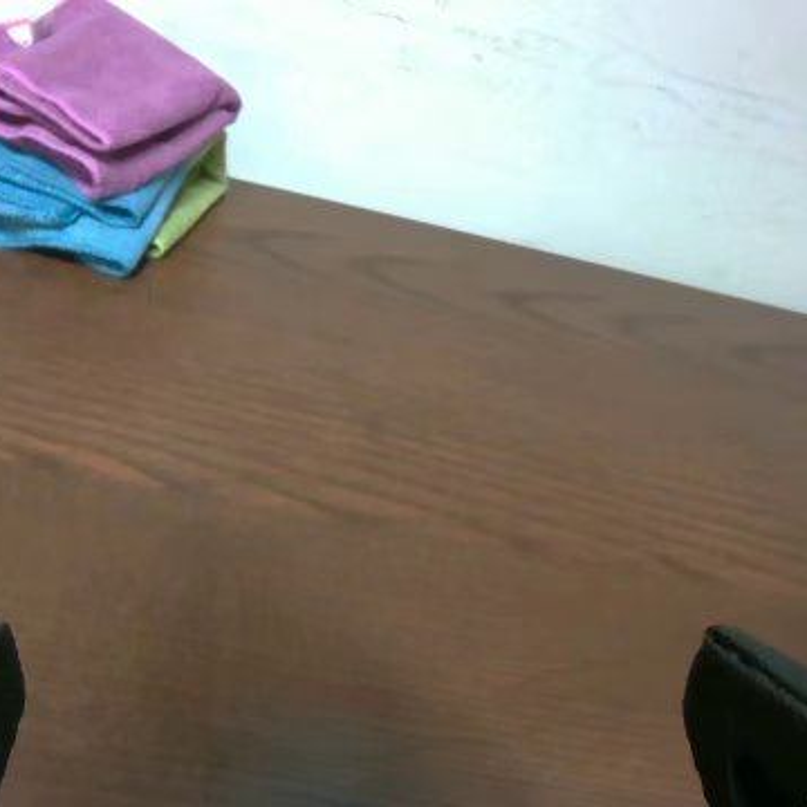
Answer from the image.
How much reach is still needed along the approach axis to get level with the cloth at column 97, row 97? 14.8 inches in the pointing direction.
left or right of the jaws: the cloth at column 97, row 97 The answer is left.
